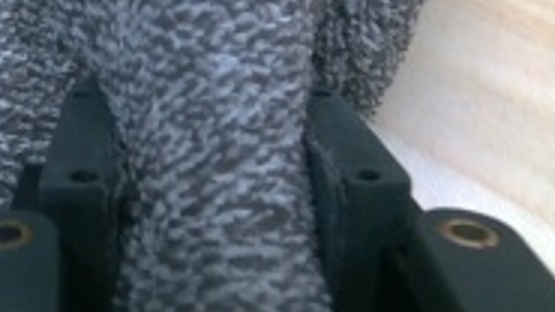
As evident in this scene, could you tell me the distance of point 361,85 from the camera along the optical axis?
4.06 inches

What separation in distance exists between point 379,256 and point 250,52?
2.6cm

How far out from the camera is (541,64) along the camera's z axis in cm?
14.7

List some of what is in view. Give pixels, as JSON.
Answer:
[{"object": "bunched cloth", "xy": [181, 31]}]

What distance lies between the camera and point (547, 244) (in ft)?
0.453

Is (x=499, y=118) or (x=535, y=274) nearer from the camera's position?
(x=535, y=274)

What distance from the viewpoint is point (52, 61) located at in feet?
0.289

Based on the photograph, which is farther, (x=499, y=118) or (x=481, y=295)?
(x=499, y=118)

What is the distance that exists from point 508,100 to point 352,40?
0.192 feet

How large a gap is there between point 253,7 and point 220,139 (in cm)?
1.6

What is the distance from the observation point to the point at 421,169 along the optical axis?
14.1 cm

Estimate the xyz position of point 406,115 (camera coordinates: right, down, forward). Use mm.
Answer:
(26, -9, 144)

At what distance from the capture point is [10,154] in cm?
8.9

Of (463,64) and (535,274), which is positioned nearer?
(535,274)

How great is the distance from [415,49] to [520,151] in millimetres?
29

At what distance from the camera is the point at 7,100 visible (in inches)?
3.44

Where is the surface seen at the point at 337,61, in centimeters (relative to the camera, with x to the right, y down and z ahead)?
(0.9, -1.4, 10.0)

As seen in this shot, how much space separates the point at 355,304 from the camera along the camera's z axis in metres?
0.075
